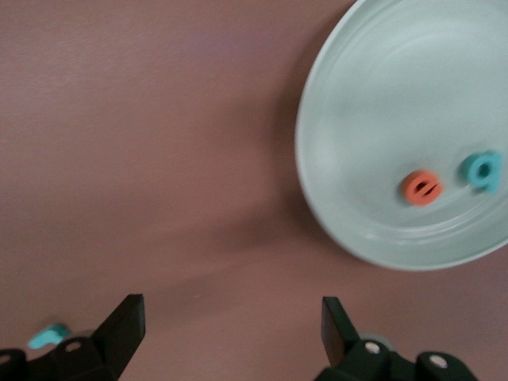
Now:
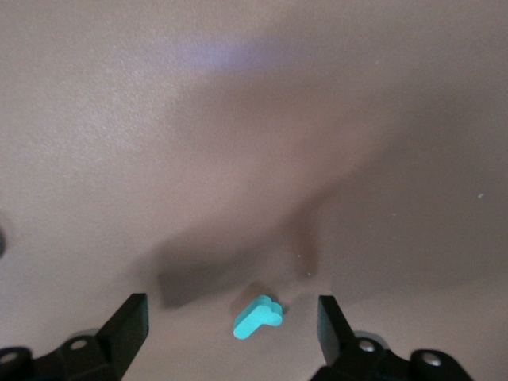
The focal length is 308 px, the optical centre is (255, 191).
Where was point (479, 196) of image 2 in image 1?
[196, 296]
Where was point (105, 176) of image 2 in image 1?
out of view
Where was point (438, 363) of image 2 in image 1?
on the gripper
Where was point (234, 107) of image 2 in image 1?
[51, 216]
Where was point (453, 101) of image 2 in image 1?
[182, 245]
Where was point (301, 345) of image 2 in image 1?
hidden
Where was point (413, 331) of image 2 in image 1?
[153, 362]
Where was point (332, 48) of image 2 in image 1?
[114, 201]
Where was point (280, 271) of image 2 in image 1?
[70, 311]
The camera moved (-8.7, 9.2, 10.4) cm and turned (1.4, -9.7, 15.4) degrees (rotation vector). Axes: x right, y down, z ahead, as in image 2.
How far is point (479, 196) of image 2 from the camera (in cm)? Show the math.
In image 1: (196, 296)
Lens distortion: small
Corrected for the turn = (196, 296) rotated by (-1.4, 9.7, -15.4) degrees = (279, 308)
Parallax in x = 279 - 479 = -200 px
Pixels from centre = 279 - 255 = 24 px
Depth = (focal length × move right - pixels from centre × move ahead) / parallax = (308 × (-8.7) - 24 × 10.4) / (-200) = (-2679.6 - 249.6) / (-200) = -2929.2 / (-200) = 14.6 cm
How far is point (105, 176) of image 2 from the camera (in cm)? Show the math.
In image 1: out of view, so can't triangulate
Estimated depth ≈ 14.1 cm
